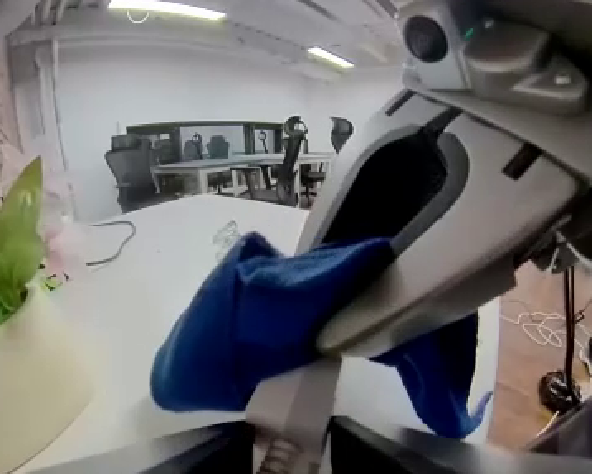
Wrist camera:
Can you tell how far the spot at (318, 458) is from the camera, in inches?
2.3 inches
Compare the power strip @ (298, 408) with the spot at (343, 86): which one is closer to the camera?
the power strip @ (298, 408)
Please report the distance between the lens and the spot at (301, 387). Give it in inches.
2.7 inches
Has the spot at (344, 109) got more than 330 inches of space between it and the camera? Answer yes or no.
no
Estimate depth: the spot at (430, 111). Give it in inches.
4.4 inches
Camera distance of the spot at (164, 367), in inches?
3.5 inches
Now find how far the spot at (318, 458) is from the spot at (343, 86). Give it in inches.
230.1 inches
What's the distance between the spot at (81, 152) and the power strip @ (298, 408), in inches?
154.0 inches
